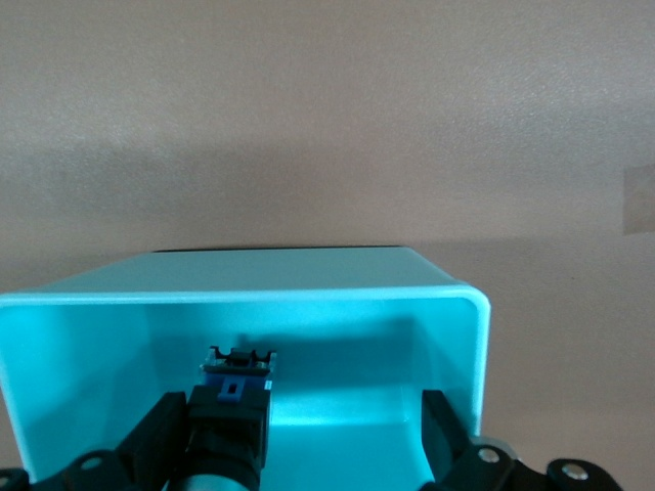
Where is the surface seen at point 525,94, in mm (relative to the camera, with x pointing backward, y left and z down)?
(-157, -78, -62)

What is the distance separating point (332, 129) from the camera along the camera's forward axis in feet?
0.535

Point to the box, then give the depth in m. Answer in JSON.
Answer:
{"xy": [449, 307], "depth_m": 0.136}

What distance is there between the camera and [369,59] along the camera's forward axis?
0.511 feet

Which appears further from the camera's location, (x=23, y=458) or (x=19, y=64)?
(x=19, y=64)

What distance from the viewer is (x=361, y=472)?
17.4cm

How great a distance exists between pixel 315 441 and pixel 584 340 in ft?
0.447

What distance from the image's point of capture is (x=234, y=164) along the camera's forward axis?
0.168m

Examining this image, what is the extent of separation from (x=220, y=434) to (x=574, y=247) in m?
0.161

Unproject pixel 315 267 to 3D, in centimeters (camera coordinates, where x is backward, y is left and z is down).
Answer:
(-13.9, 0.5, 0.6)

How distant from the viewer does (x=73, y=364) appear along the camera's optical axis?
0.475ft

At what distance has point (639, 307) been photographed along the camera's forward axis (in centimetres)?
17.9

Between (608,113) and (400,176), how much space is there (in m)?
0.086

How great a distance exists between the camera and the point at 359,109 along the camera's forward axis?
16.1 cm

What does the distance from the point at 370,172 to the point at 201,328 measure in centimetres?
10.7

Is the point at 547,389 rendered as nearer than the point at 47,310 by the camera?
No

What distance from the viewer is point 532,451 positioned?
0.201 m

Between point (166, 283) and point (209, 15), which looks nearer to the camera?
point (166, 283)
